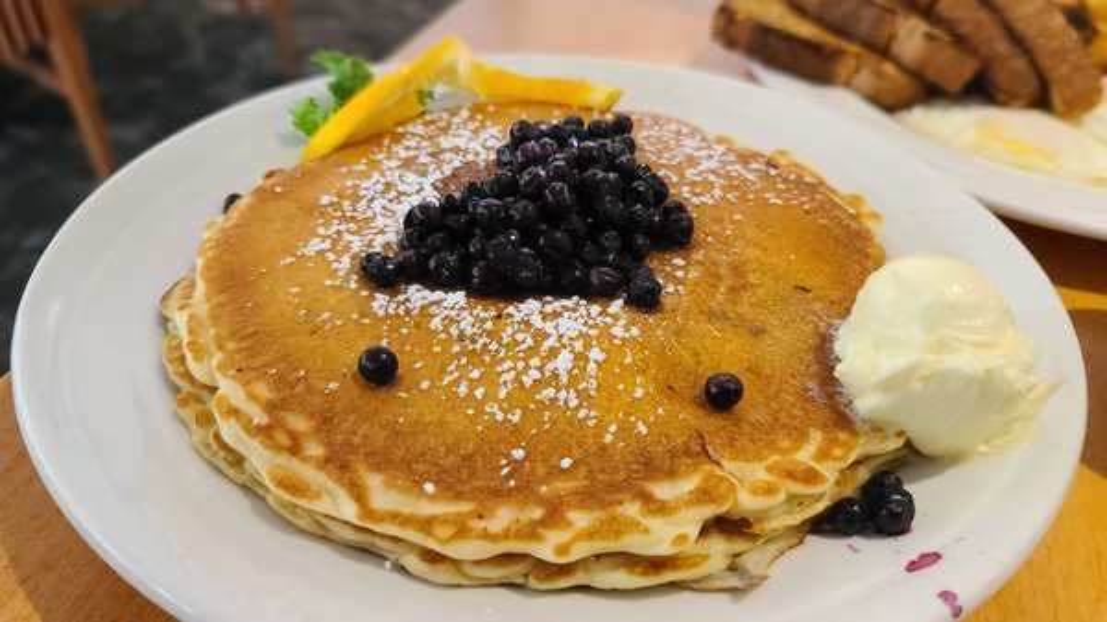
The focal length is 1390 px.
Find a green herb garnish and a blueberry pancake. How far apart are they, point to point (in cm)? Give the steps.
Green herb garnish: pixel (338, 87), depth ≈ 41.5 cm
Blueberry pancake: pixel (528, 371), depth ≈ 31.0 cm
Gap in the image plane ≈ 9.9 cm
Depth gap = 41.5 − 31.0 = 10.5 cm
Total distance = √(gap in the image plane² + depth gap²) = √(9.9² + 10.5²) = 14.4 cm
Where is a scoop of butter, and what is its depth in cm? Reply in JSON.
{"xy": [940, 358], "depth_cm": 29.5}
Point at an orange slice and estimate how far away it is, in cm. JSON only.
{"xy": [452, 74], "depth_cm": 41.7}
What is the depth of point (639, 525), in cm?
28.6
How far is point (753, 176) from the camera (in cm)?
38.1
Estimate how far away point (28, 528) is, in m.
0.31
